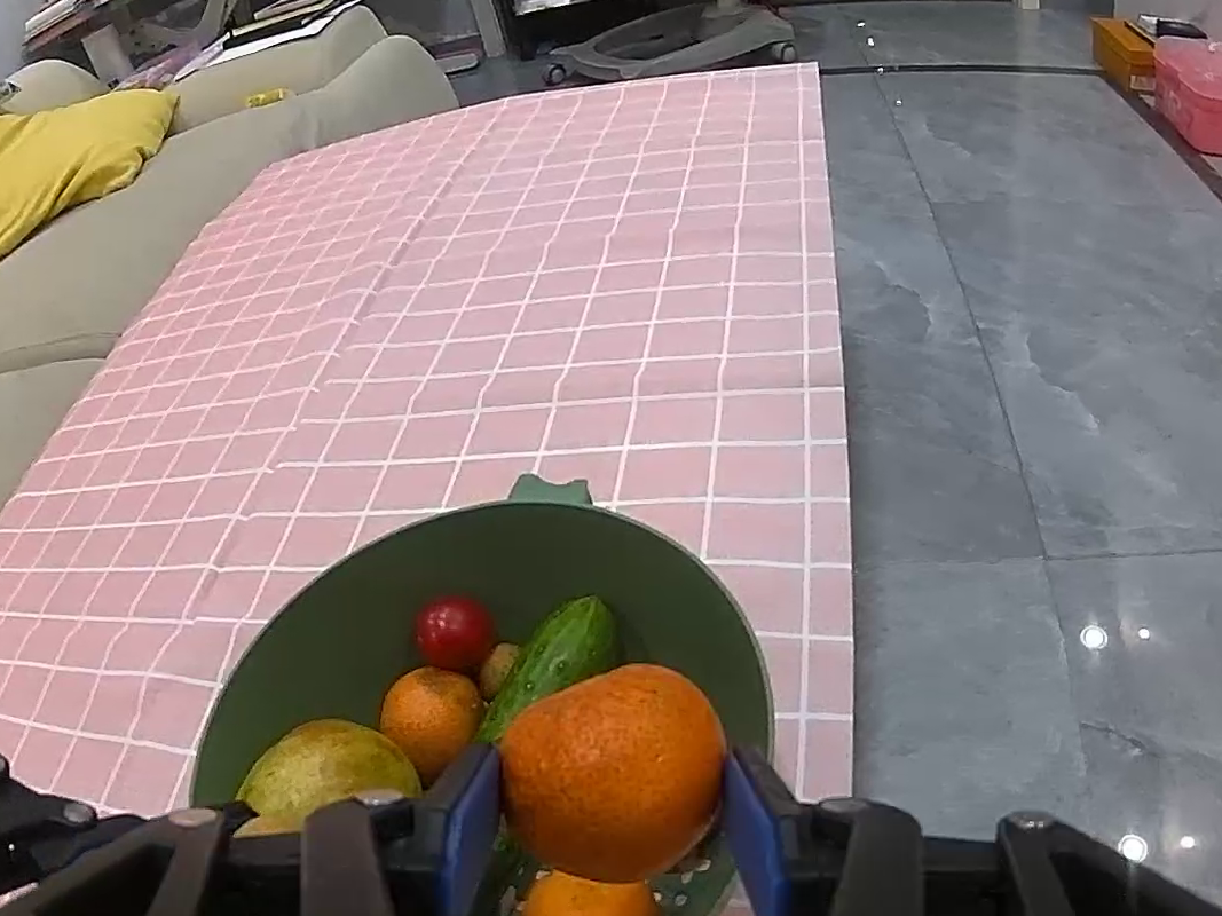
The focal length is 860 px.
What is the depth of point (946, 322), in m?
1.094
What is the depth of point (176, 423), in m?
0.571
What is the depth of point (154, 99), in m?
1.215
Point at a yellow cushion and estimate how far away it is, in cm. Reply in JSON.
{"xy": [18, 168], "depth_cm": 104.6}
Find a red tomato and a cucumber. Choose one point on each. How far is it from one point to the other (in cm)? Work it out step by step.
Red tomato: at (457, 639), depth ~ 32.2 cm
Cucumber: at (572, 645), depth ~ 30.9 cm
Gap in the image plane ~ 4.4 cm
Depth gap = 32.2 - 30.9 = 1.3 cm
Straight-line distance = sqrt(gap in the image plane**2 + depth gap**2) = sqrt(4.4**2 + 1.3**2) = 4.6 cm
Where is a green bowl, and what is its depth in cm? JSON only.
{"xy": [534, 551], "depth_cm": 32.1}
